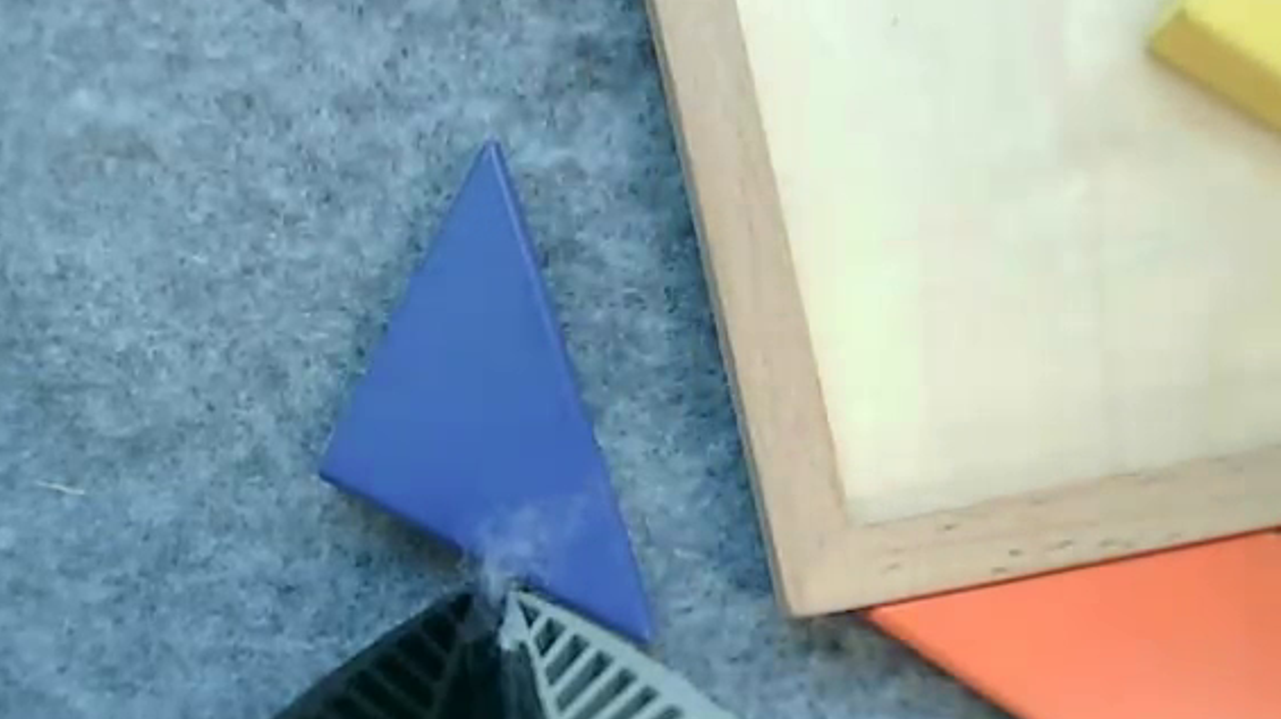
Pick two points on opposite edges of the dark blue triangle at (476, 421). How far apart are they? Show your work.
True size ≈ 3.2 cm
Edge pixels: (321, 473), (577, 388)
Size in pixels = √((577 − 321)² + (473 − 388)²) = 270 px
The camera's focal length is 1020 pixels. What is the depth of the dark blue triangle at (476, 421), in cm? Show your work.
Depth = focal length × true size / size in pixels = 1020 × 3.2 / 270 = 12.1 cm
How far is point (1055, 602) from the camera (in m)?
0.11
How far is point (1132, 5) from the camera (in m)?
0.13
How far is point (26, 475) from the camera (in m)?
0.13
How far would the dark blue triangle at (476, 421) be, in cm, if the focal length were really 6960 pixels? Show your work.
Depth = focal length × true size / size in pixels = 6960 × 3.2 / 270 = 82.5 cm
